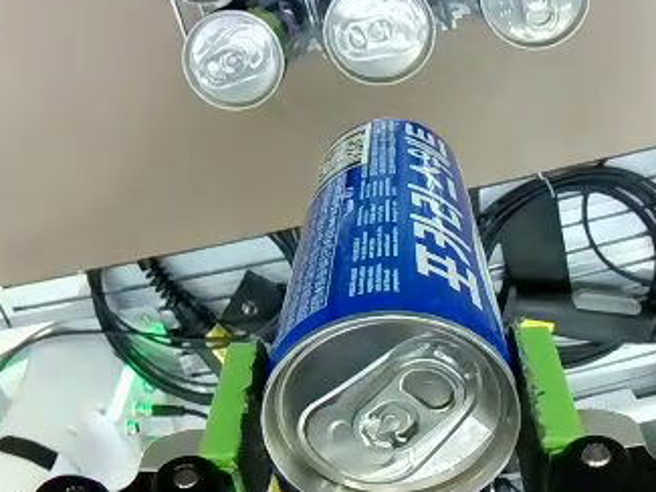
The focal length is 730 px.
distance camera to the point at (354, 454) ... 13.6 centimeters
the point at (93, 281) distance to camera ... 72.6 centimeters
the point at (150, 307) distance from the point at (305, 329) ... 64.5 centimeters
the point at (475, 378) vs the point at (358, 13) farther ... the point at (358, 13)
depth to the point at (305, 329) ... 13.2 centimeters
Distance (the point at (416, 351), the point at (93, 281)) ... 64.9 centimeters
